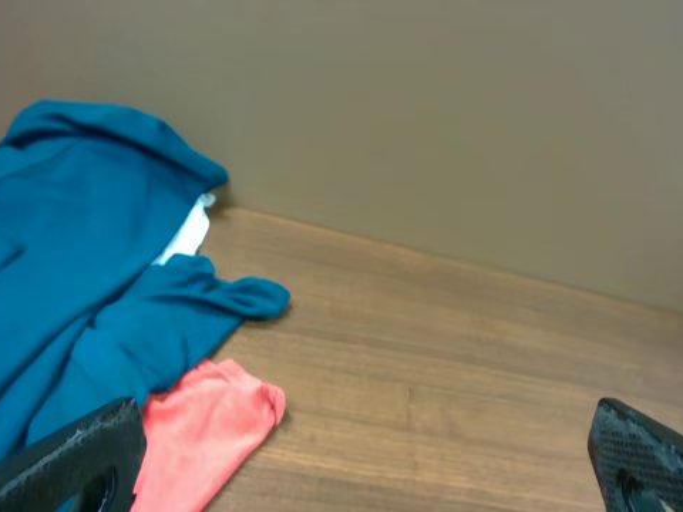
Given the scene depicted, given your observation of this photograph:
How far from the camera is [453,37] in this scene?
500 millimetres

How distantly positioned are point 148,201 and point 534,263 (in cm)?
50.8

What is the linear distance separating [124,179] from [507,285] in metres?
0.485

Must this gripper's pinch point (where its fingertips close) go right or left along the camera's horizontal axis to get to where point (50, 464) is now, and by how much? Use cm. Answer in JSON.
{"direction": "left", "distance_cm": 4.8}

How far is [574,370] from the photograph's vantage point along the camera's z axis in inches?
18.62

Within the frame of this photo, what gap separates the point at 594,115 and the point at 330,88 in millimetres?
315

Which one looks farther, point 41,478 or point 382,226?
point 382,226

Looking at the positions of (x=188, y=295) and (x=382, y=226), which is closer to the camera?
(x=188, y=295)

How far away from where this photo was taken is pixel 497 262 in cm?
65.2

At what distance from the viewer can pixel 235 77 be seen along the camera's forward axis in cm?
53.9

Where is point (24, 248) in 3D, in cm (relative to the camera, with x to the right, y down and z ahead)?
(-25.5, -0.6, 38.7)

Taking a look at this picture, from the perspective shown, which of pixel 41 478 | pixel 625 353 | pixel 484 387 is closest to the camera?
pixel 41 478

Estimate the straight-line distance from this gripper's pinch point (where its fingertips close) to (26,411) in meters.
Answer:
0.240

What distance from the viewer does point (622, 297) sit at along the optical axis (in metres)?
0.671

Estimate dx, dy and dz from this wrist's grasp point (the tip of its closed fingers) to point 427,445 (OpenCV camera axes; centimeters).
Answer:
(6.0, 10.8, 24.6)

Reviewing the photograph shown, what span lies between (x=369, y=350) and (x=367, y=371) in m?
0.029

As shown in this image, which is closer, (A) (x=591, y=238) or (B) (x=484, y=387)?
(B) (x=484, y=387)

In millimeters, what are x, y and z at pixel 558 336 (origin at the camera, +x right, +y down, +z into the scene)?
(256, 95, 527)

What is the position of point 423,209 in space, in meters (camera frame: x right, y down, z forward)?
(0.110, -0.062, 0.614)

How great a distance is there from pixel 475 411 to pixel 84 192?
0.424 metres

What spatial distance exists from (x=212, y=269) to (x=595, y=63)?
471 millimetres

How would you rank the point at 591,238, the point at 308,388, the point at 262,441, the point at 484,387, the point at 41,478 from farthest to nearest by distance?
1. the point at 591,238
2. the point at 484,387
3. the point at 308,388
4. the point at 262,441
5. the point at 41,478

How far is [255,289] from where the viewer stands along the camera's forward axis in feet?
1.400

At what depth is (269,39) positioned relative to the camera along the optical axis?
1.687ft

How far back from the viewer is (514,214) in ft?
1.996

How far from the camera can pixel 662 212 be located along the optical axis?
592 millimetres

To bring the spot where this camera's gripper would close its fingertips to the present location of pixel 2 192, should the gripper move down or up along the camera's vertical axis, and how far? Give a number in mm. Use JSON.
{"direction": "up", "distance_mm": 89}
